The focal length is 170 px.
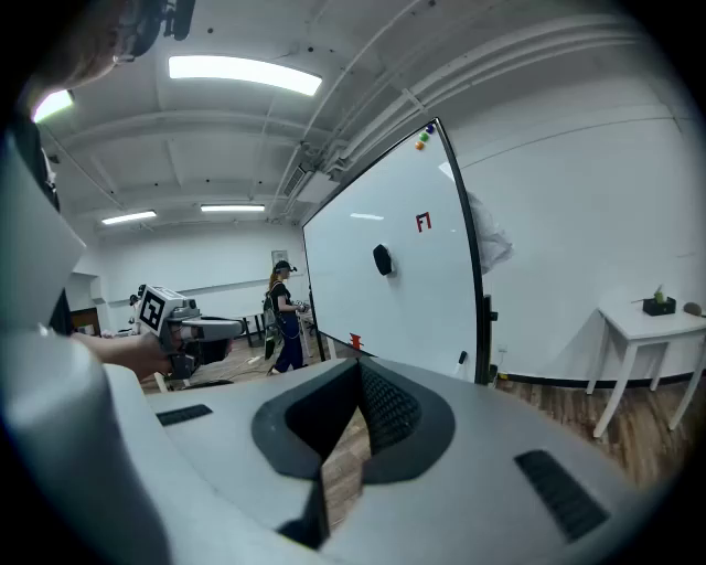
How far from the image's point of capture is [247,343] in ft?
10.228

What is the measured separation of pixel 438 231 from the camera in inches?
18.55

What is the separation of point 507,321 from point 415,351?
113.7 centimetres

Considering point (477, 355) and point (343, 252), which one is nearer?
point (477, 355)

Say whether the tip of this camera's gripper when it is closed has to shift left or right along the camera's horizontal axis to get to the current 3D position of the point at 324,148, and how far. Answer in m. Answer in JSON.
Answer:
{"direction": "left", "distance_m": 0.512}

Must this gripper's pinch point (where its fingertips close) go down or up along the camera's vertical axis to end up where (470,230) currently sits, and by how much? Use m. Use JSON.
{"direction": "up", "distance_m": 0.186}

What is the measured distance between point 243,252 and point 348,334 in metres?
4.071

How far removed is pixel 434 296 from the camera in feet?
1.671

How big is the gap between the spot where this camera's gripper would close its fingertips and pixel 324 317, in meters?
1.113

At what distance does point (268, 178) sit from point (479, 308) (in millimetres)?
3845

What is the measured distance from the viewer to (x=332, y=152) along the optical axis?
2254 millimetres

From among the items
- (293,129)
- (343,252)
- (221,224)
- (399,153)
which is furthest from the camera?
(221,224)

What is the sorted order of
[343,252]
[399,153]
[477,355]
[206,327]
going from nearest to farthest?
[206,327]
[477,355]
[399,153]
[343,252]

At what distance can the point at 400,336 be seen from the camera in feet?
2.086

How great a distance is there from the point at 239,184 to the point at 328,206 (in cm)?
317.4

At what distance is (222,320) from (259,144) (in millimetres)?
3086

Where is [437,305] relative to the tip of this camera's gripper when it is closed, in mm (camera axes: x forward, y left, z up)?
(396, -270, -32)

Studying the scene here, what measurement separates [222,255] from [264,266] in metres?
1.100

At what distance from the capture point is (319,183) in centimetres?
282.7

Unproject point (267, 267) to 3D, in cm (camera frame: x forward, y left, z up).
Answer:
(401.9, 229.1, 28.8)

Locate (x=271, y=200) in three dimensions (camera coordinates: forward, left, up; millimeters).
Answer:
(3379, 1924, 1801)

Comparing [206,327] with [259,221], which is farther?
[259,221]

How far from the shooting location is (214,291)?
128.39 inches

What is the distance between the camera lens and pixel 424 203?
492 mm

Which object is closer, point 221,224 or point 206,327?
point 206,327

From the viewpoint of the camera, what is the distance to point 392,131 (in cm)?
158.0

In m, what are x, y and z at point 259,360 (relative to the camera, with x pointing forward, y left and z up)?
(2.475, 1.658, -1.412)
